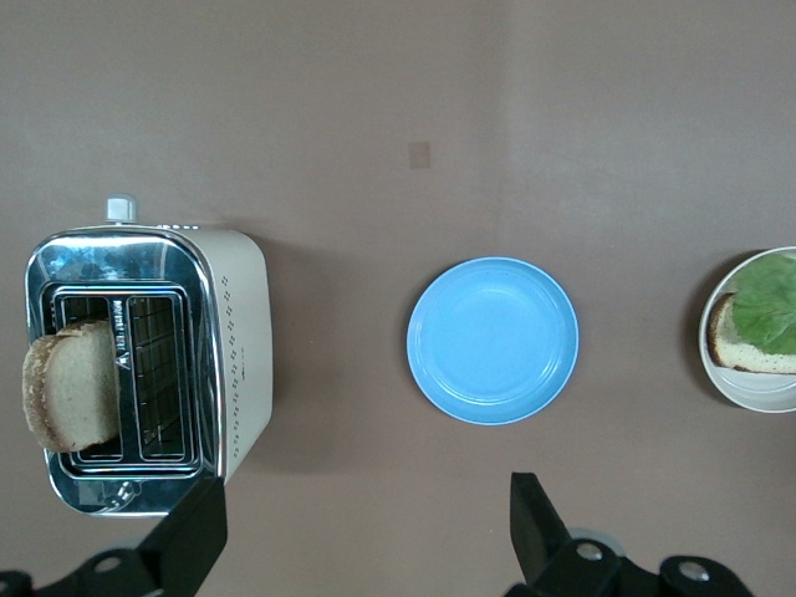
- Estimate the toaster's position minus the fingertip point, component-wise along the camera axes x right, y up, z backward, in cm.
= (-16.5, 7.2, -21.7)
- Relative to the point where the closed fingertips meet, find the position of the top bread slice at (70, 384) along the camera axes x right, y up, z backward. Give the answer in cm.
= (-24.6, 0.0, -20.5)
